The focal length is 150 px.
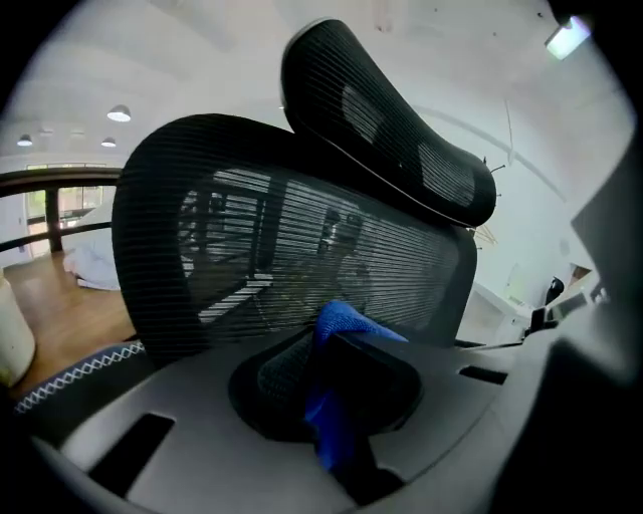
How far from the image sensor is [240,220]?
0.303 ft

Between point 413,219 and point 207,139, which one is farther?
point 413,219

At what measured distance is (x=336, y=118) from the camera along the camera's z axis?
0.300ft

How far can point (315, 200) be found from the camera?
114 mm

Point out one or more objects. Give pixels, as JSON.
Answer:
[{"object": "headrest", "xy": [391, 131]}]

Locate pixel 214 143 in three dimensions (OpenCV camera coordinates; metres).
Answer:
(-0.070, -0.075, 0.076)

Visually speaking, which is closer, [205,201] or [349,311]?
[205,201]

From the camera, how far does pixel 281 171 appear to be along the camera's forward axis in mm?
99

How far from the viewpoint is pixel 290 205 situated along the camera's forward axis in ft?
0.349

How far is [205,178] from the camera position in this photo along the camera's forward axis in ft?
0.255

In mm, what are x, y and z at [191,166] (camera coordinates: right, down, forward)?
(-82, -57, 72)

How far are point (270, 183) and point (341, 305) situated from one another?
10.2 cm

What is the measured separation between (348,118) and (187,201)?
0.430ft

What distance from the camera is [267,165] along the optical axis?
0.309 feet

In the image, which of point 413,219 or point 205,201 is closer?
point 205,201

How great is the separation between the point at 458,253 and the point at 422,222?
15.7 cm

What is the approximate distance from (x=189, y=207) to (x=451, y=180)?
0.317 meters

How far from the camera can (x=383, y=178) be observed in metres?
0.130
